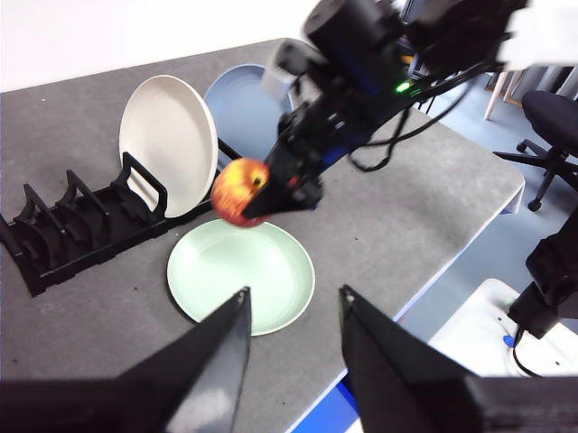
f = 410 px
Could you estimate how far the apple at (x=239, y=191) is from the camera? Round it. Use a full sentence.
The apple at (x=239, y=191) sits 43 centimetres from the camera.
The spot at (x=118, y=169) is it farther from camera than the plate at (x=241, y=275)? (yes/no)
yes
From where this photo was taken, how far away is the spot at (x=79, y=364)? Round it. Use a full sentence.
The camera sees the spot at (x=79, y=364) at a depth of 46 centimetres.
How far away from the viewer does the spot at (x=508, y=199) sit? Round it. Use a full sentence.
The range from the camera to the spot at (x=508, y=199) is 86 centimetres.
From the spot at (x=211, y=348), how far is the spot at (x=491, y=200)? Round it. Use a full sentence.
Measured point to point, the spot at (x=211, y=348) and the spot at (x=491, y=200) are 86 centimetres apart.
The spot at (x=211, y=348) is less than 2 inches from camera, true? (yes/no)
no
